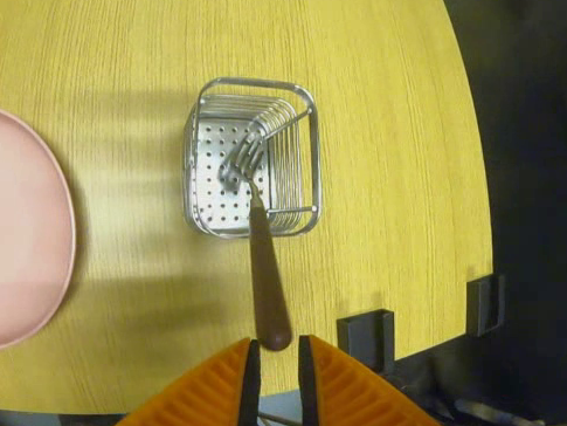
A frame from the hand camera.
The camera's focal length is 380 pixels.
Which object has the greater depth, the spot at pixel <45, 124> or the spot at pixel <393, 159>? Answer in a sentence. As for the spot at pixel <45, 124> and the spot at pixel <393, 159>, the farther away is the spot at pixel <393, 159>.
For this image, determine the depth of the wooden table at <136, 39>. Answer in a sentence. Seen from the camera, the wooden table at <136, 39> lies at a depth of 28.7 cm.
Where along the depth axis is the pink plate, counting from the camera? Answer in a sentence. From the lens, the pink plate is about 23.9 cm away.
